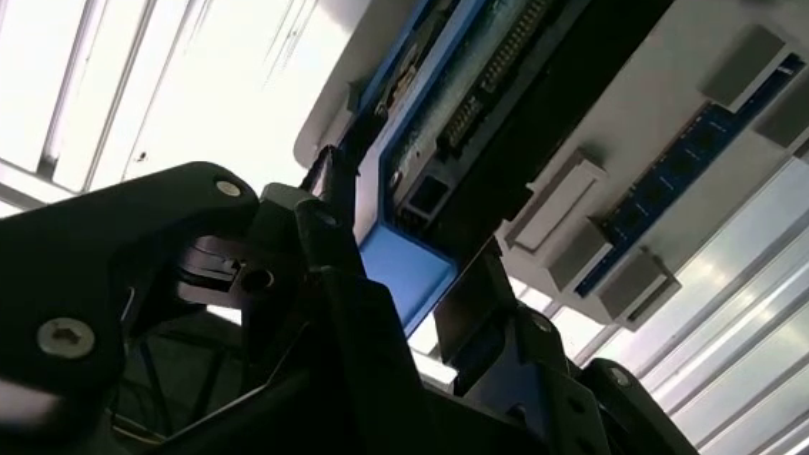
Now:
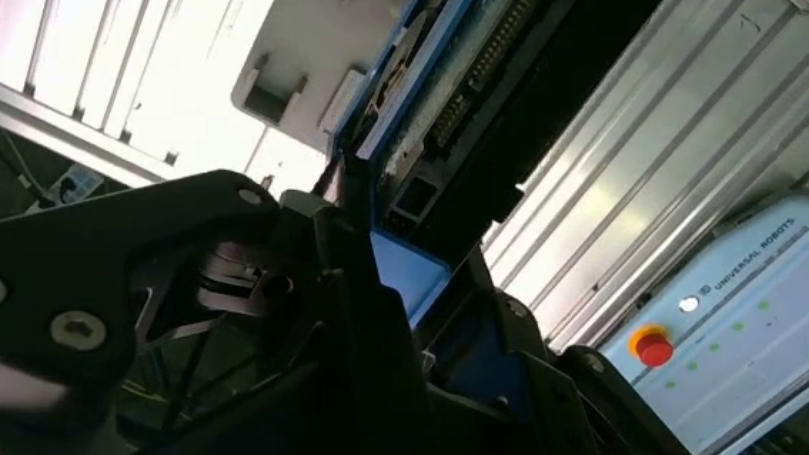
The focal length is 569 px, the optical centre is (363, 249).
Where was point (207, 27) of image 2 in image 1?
[258, 35]
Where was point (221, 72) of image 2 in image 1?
[278, 107]
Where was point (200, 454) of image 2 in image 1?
on the gripper
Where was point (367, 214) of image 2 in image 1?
moved
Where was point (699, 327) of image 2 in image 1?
out of view
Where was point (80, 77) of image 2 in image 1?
[48, 113]
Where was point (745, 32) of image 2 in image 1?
out of view
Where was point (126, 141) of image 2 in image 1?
hidden
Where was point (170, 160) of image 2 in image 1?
hidden
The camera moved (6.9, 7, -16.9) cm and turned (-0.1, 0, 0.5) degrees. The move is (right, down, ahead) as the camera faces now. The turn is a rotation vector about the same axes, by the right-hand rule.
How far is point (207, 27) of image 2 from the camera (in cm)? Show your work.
In image 1: (258, 35)
Lens distortion: small
With the camera's turn undone = (258, 35) rotated by (0.1, 0, -0.5) degrees = (256, 35)
Parallax in x = 256 - 207 = 49 px
Pixels from centre = 256 - 363 = -107 px
Depth = (focal length * move right - pixels from centre * move ahead) / parallax = (569 * 6.9 - (-107) * (-16.9)) / 49 = (3926.1 - 1808.3) / 49 = 2117.8 / 49 = 43.2 cm
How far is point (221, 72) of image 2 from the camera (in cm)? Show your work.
In image 1: (278, 107)
Lens distortion: small
With the camera's turn undone = (278, 107) rotated by (0.1, 0, -0.5) degrees = (277, 107)
Parallax in x = 277 - 221 = 56 px
Pixels from centre = 277 - 363 = -86 px
Depth = (focal length * move right - pixels from centre * move ahead) / parallax = (569 * 6.9 - (-86) * (-16.9)) / 56 = (3926.1 - 1453.4) / 56 = 2472.7 / 56 = 44.2 cm
